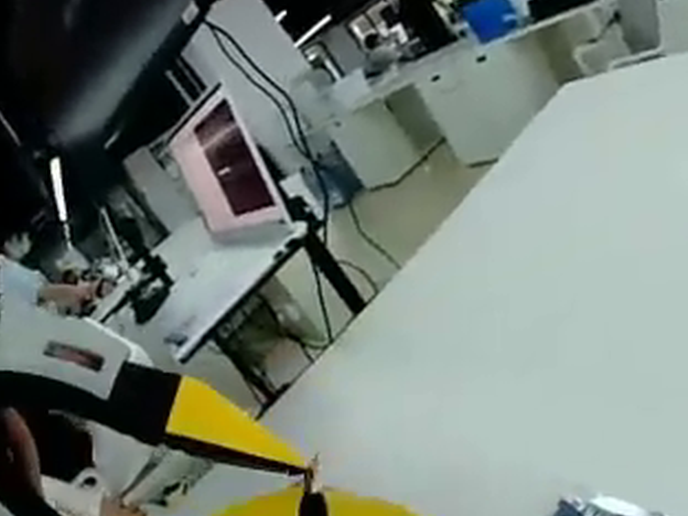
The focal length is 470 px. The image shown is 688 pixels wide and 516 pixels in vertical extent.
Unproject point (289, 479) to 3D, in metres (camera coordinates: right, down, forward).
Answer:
(-0.052, 0.221, 0.427)

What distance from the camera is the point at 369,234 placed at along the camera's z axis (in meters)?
3.158

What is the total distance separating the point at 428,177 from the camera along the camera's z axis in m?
3.448

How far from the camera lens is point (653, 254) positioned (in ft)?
1.245

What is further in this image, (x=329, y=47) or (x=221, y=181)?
(x=329, y=47)

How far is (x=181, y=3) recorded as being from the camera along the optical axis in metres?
0.444

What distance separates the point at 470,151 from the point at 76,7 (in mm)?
2686

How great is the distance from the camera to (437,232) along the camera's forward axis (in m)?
0.724

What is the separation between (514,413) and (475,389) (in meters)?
0.057

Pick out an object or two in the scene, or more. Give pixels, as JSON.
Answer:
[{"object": "thin strip", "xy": [316, 473]}]

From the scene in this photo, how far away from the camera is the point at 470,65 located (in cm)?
248.4

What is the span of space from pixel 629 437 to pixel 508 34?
2566 millimetres

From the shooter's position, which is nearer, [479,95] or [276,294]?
[276,294]

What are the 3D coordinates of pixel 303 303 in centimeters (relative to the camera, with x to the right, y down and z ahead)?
(-19.1, 21.2, 218.3)

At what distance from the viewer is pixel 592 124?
28.21 inches

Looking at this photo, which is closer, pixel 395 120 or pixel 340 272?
pixel 340 272

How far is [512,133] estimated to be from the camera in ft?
8.537

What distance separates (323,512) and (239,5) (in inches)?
194.12
